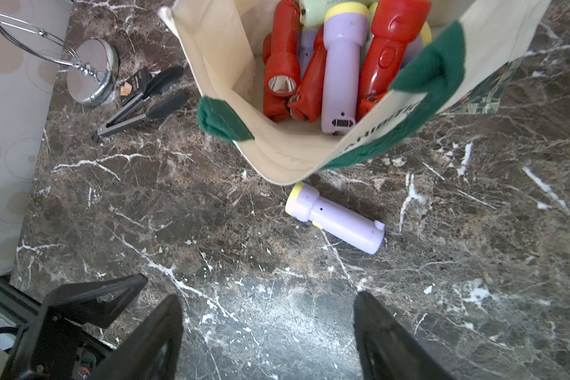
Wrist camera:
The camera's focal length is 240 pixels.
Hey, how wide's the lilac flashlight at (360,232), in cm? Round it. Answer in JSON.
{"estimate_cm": 3}

